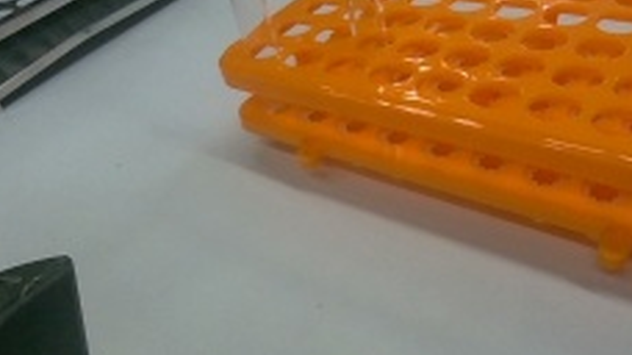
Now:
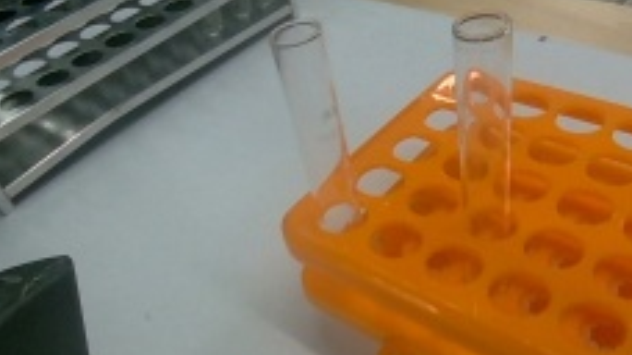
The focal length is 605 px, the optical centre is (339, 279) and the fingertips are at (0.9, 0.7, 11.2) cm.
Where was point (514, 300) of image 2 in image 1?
[385, 77]
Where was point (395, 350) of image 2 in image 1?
[310, 148]
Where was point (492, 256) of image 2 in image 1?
[375, 57]
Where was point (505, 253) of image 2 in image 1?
[384, 54]
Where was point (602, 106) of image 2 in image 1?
out of view
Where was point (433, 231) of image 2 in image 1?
[335, 51]
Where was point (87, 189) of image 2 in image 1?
[65, 92]
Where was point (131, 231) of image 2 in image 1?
[104, 114]
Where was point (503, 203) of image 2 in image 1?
[382, 28]
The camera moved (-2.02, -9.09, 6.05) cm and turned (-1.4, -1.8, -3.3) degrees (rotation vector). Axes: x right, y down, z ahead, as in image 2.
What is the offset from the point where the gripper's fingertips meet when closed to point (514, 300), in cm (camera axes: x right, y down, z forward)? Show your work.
Match in image 1: (385, 77)
Lens distortion: small
Corrected for the turn = (385, 77) rotated by (1.4, 1.8, 3.3) degrees = (417, 63)
Disparity in y = 63 - 300 = -237 px
Pixels from centre = 63 - 279 = -216 px
Depth = (focal length × move down - pixels from centre × move ahead) / disparity = (605 × (-9.09) - (-216) × 6.05) / (-237) = (-5499.45 - (-1306.8)) / (-237) = -4192.65 / (-237) = 17.7 cm
Right of the camera = (x - centre x) × depth / focal length = (514 - 339) × 17.7 / 605 = 5.1 cm
Down from the camera = (y - centre y) × depth / focal length = (300 - 279) × 17.7 / 605 = 0.6 cm
Offset = (right, down, depth) - fingertips = (5.1, 0.6, 17.7) - (0.9, 0.7, 11.2) = (4.2, -0.1, 6.5) cm
Would closing now pinch that exact spot? no
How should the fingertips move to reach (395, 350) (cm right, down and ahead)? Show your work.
Match in image 1: (310, 148)
Lens distortion: small
Corrected for the turn = (310, 148) rotated by (1.4, 1.8, 3.3) degrees = (337, 132)
Disparity in y = 132 - 350 = -218 px
Pixels from centre = 132 - 279 = -147 px
Depth = (focal length × move down - pixels from centre × move ahead) / disparity = (605 × (-9.09) - (-147) × 6.05) / (-218) = (-5499.45 - (-889.35)) / (-218) = -4610.1 / (-218) = 21.1 cm
Right of the camera = (x - centre x) × depth / focal length = (395 - 339) × 21.1 / 605 = 2.0 cm
Down from the camera = (y - centre y) × depth / focal length = (350 - 279) × 21.1 / 605 = 2.5 cm
Offset = (right, down, depth) - fingertips = (2.0, 2.5, 21.1) - (0.9, 0.7, 11.2) = (1.1, 1.8, 9.9) cm
Would closing now pinch that exact spot? no
